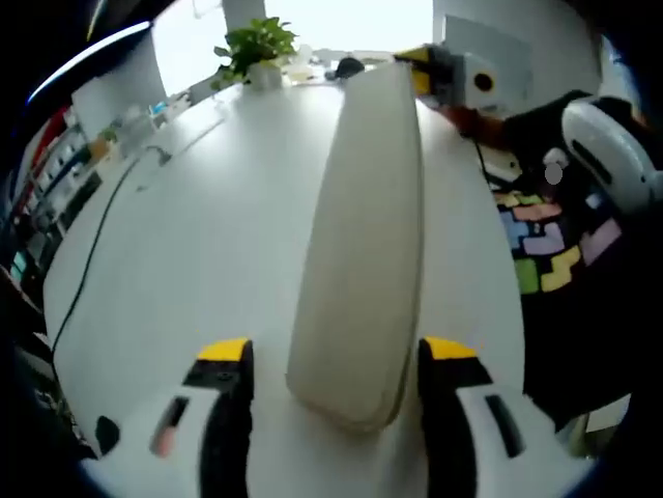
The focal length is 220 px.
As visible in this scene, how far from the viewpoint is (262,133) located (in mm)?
338

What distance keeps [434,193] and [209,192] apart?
0.27 meters

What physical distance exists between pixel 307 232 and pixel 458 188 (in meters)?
0.17

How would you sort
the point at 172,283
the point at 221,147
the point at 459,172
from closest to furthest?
the point at 172,283 < the point at 459,172 < the point at 221,147

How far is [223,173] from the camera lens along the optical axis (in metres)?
0.26

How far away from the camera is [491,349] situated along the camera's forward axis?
0.367 ft

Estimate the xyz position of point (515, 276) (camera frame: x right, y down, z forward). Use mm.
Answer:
(156, 26, 143)

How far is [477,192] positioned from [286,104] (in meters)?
0.48

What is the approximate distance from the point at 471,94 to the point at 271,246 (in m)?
0.28

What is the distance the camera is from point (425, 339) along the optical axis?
0.10 metres

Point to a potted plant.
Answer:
[258,47]

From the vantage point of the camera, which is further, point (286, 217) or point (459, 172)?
point (459, 172)

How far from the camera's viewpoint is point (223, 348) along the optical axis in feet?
0.30

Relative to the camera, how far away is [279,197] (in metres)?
0.22

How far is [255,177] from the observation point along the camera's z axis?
0.800ft

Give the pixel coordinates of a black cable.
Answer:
[95, 240]

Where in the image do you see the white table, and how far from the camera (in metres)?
[186,240], 0.190 metres

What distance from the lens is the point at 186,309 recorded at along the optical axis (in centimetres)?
14.3

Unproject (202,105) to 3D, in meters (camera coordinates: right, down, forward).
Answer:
(-0.683, -0.713, 0.760)

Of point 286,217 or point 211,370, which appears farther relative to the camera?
point 286,217

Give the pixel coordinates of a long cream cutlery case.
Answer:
[364,240]
